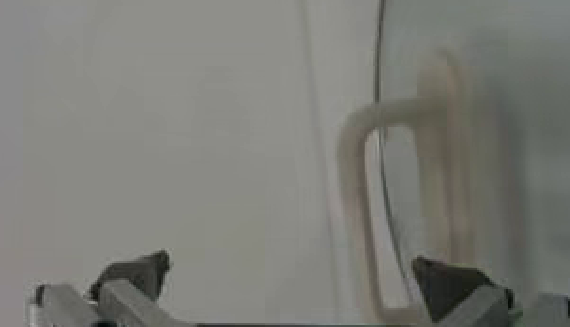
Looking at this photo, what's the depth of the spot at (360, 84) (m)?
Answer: 0.407 meters
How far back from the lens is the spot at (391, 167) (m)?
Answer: 0.355 meters
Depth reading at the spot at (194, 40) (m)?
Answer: 0.508 meters
